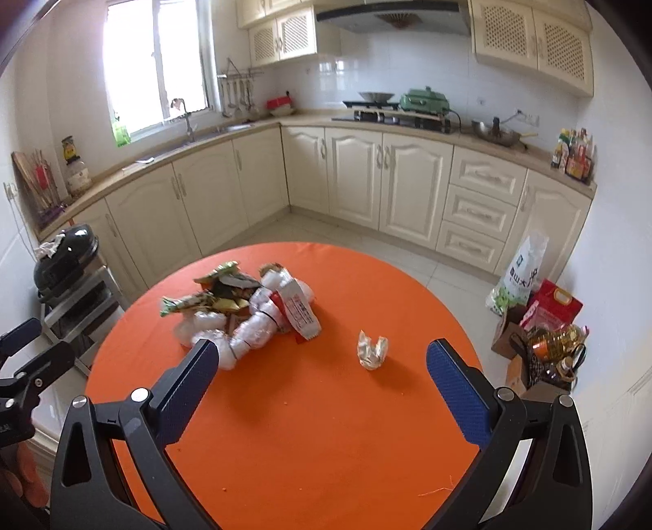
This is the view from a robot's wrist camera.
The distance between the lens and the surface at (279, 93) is 85.7 inches.
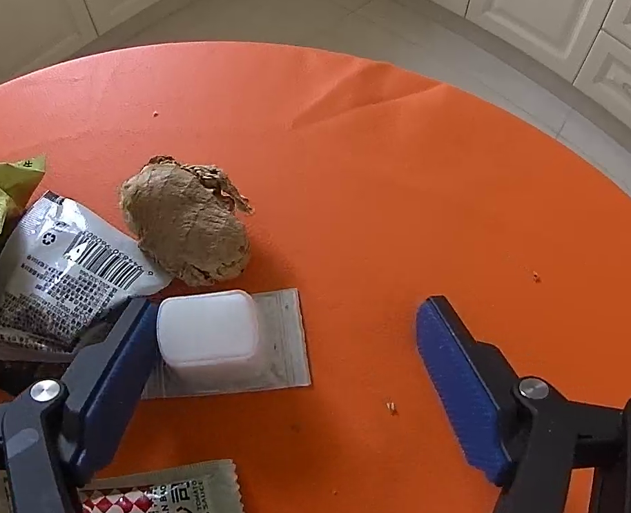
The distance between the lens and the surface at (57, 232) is 4.7 inches.
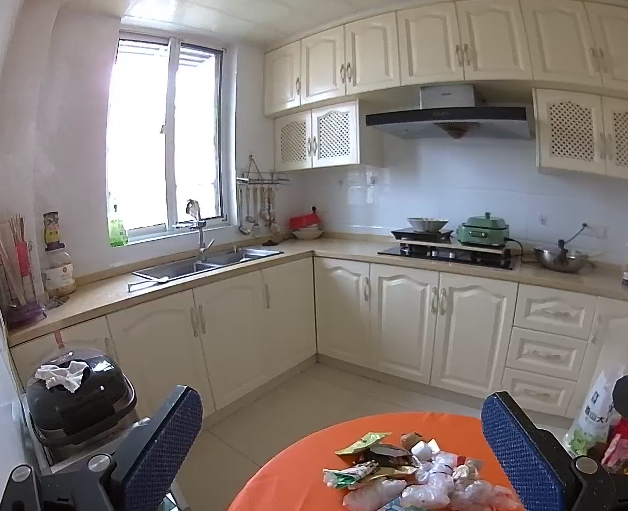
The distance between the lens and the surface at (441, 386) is 75.5 inches.
